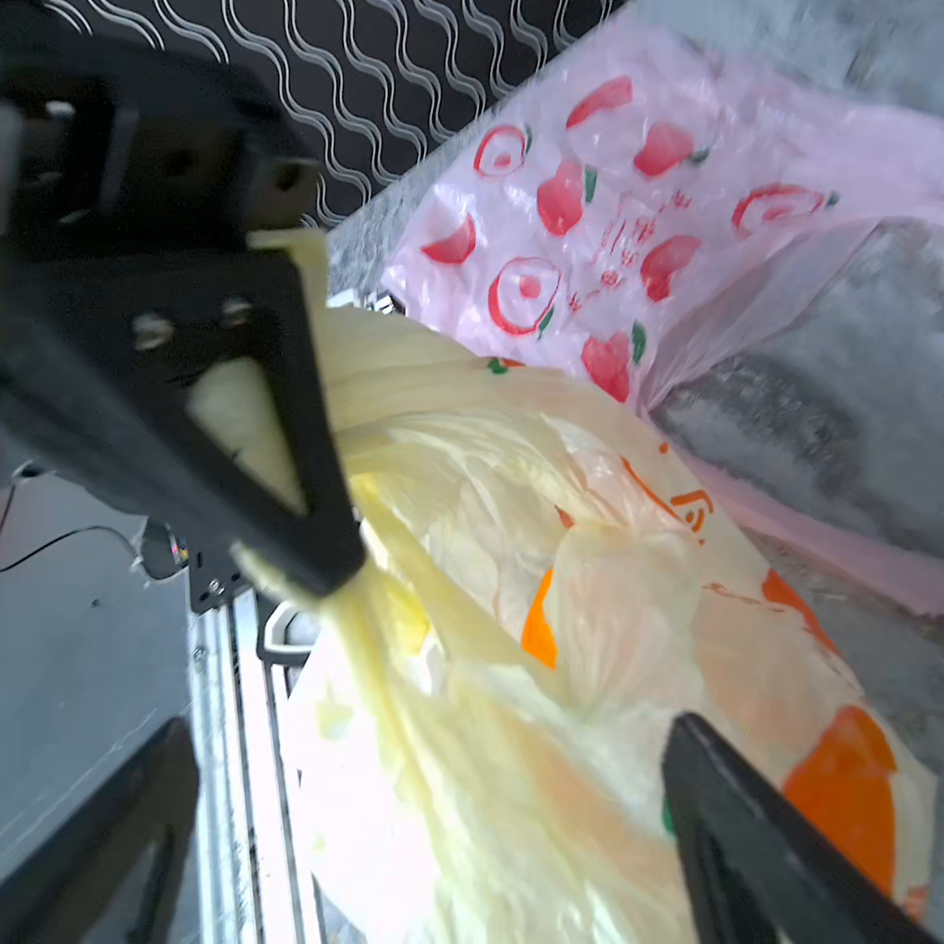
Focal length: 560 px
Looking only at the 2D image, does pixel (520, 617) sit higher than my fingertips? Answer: Yes
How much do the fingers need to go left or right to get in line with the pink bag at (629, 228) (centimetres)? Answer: Right by 14.3cm
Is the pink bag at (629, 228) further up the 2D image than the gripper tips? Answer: Yes
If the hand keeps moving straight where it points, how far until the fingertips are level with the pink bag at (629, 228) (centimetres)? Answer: Approx. 38.1cm
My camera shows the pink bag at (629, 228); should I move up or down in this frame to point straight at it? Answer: Up
